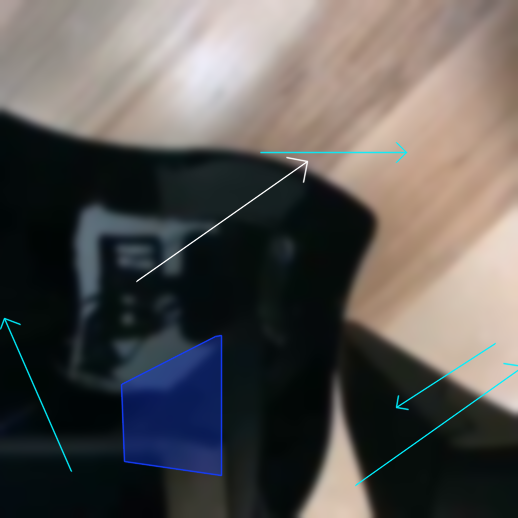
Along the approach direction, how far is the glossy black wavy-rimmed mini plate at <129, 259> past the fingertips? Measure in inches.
0.8

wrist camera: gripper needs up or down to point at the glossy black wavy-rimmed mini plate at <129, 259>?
up

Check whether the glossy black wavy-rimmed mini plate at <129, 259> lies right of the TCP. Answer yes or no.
no

